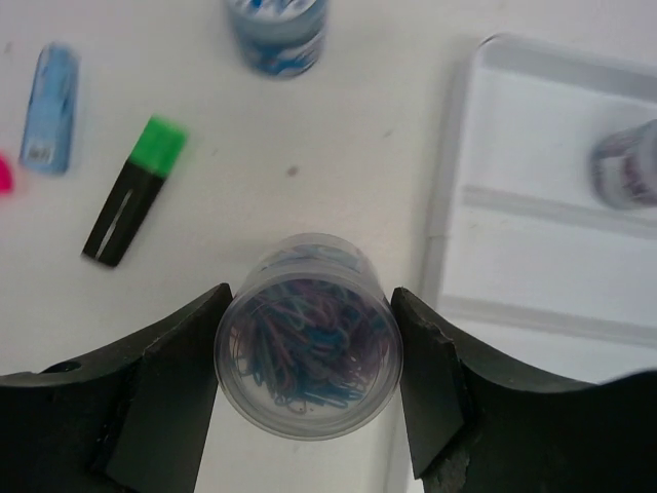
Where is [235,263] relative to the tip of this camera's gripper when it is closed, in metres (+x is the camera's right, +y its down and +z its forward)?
(-0.058, -0.009, 0.130)

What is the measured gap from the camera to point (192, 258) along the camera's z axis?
27.7 centimetres

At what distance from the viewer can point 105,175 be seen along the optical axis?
0.271m

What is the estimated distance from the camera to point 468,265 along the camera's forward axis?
0.949 ft

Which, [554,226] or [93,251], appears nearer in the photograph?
[93,251]

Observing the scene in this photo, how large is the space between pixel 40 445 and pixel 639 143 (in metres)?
0.334

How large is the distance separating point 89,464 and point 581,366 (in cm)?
32.9

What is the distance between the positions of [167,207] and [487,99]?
0.239m

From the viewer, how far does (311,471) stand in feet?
0.938

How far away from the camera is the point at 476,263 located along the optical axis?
290 millimetres

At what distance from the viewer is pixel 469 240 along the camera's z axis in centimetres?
28.9

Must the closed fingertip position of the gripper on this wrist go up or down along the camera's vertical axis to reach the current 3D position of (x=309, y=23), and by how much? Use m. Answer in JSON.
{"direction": "up", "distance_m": 0.146}

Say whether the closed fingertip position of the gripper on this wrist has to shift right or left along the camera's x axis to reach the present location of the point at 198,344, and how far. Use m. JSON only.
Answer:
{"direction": "left", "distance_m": 0.030}

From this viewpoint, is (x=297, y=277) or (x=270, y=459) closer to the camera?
(x=297, y=277)

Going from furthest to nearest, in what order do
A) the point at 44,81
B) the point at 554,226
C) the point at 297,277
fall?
the point at 554,226
the point at 44,81
the point at 297,277

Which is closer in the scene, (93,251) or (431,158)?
(93,251)

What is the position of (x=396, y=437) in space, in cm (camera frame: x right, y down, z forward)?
(4.9, 13.4, 29.0)

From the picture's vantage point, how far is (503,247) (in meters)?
0.291

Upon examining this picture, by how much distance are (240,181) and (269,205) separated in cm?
2.6

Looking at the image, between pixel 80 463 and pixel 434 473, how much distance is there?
0.241ft

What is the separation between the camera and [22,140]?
26.5cm

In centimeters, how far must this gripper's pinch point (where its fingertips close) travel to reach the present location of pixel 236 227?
14.6

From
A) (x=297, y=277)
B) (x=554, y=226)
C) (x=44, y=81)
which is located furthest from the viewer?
(x=554, y=226)

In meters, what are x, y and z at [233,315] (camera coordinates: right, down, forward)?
(-0.029, 0.019, 0.124)

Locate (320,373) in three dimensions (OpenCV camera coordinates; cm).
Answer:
(-0.3, 3.8, 12.7)

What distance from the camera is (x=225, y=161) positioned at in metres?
0.278

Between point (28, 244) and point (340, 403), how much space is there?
255 millimetres
